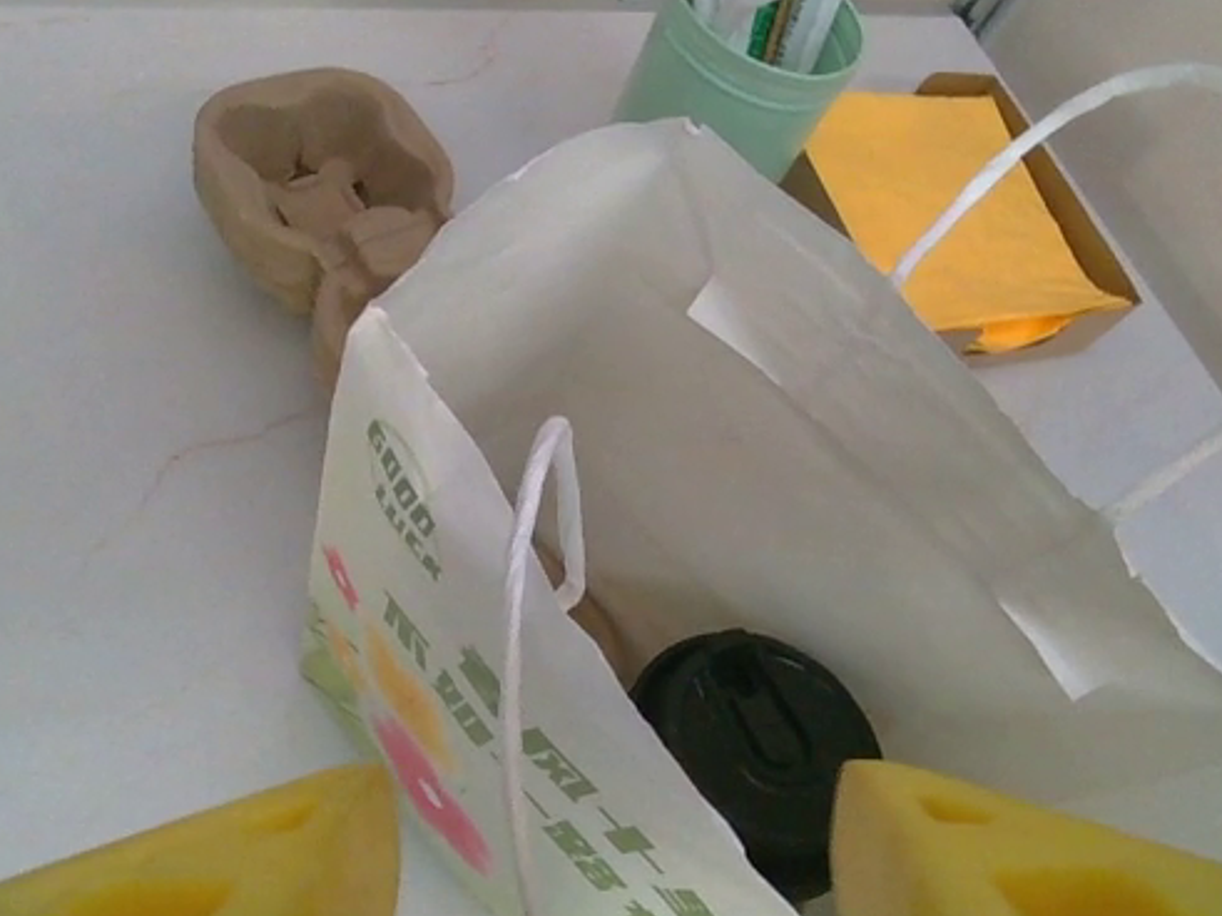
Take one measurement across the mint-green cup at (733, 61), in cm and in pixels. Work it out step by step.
Actual size ≈ 9.7 cm
Edge pixels: (651, 31), (833, 99)
Size in pixels = √((833 - 651)² + (99 - 31)²) = 194 px
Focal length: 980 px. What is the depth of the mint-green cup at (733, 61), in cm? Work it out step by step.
Depth = focal length · actual size / size in pixels = 980 · 9.7 / 194 = 49.0 cm
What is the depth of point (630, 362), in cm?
31.8
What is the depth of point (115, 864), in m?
0.072
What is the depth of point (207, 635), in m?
0.407
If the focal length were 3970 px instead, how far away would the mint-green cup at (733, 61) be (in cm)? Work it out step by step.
Depth = focal length · actual size / size in pixels = 3970 · 9.7 / 194 = 198.5 cm
